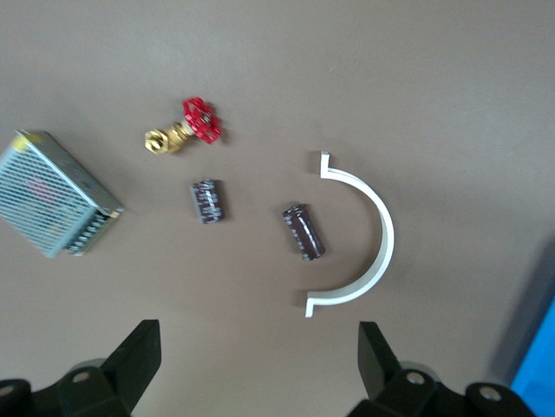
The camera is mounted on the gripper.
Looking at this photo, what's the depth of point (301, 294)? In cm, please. Estimated at 43.4 cm.
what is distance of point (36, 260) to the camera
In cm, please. Around 44.8 cm.
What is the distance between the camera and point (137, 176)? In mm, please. Point (137, 176) sits about 407 mm away.
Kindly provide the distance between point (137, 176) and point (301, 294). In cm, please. I get 25.1 cm.
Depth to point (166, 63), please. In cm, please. Its depth is about 36.8 cm.
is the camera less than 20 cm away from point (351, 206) no
